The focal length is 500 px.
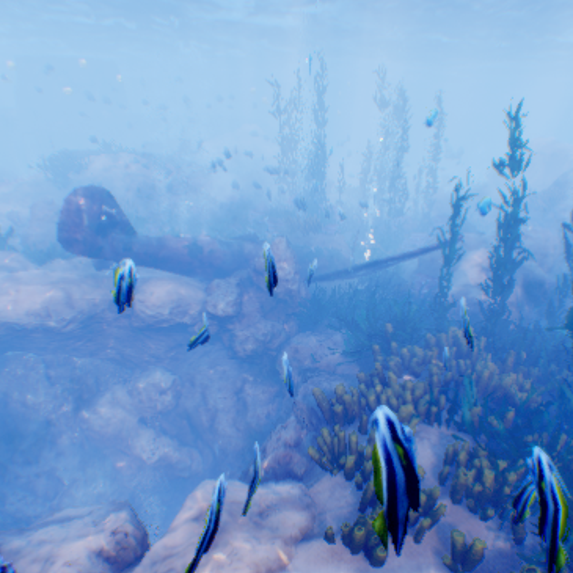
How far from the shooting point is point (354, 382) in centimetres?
1095

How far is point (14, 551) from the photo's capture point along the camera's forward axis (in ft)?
20.9

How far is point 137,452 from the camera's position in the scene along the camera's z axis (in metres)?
14.5

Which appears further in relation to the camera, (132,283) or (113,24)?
(113,24)

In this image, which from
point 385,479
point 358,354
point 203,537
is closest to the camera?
point 385,479

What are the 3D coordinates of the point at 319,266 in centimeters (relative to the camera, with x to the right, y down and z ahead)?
(126, -65, 1863)

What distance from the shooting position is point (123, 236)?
14185 mm

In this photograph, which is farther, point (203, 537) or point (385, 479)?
point (203, 537)

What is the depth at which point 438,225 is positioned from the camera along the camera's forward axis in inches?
1014

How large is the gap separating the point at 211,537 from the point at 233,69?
75.3 metres

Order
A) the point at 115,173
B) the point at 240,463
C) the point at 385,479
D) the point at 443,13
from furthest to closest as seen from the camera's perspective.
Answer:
the point at 443,13 → the point at 115,173 → the point at 240,463 → the point at 385,479

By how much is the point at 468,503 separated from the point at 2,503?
13.0m

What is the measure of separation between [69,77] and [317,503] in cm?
5646

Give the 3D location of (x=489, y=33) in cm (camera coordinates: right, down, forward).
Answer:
(1515, -1848, 3859)

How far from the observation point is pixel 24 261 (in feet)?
58.4

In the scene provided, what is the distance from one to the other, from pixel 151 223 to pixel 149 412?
13833 millimetres

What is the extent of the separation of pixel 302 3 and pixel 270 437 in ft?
104

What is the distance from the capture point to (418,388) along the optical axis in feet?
28.1

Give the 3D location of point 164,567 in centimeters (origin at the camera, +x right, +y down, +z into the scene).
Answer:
(-147, 341, 582)

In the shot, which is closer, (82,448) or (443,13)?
(82,448)

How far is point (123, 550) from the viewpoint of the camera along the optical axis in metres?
6.40

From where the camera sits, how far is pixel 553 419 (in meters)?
7.99

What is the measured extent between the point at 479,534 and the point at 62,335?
12.6 meters
